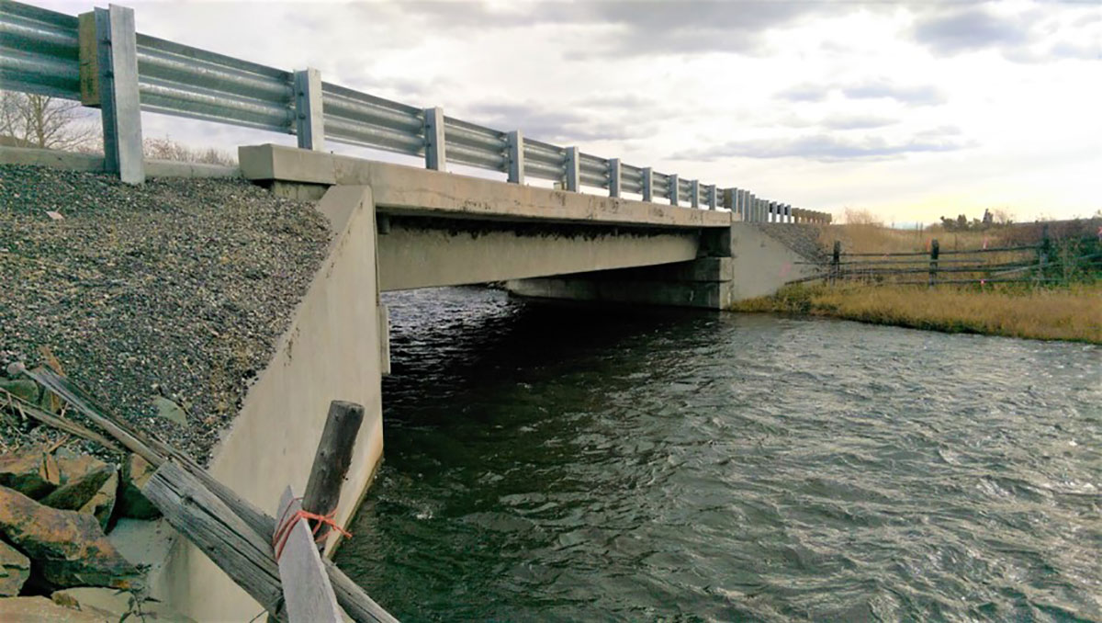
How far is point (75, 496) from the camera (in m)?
2.555
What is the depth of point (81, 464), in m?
2.617
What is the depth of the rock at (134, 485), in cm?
269.3
